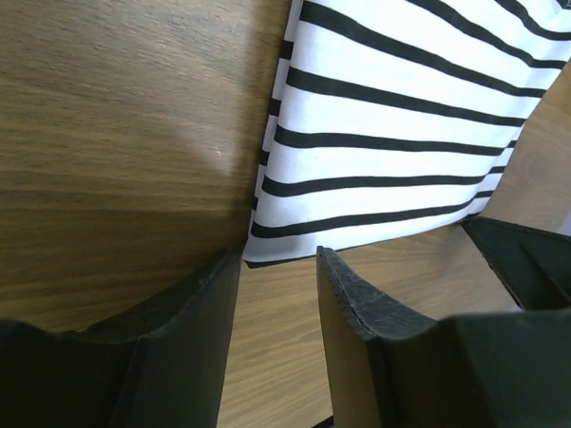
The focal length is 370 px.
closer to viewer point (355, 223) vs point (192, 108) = Point (192, 108).
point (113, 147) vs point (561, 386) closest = Point (561, 386).
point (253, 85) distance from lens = 4.8 in.
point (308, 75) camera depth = 4.8 in.
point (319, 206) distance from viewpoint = 6.2 in.
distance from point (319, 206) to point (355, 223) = 1.2 in.
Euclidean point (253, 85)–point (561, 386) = 4.4 in.
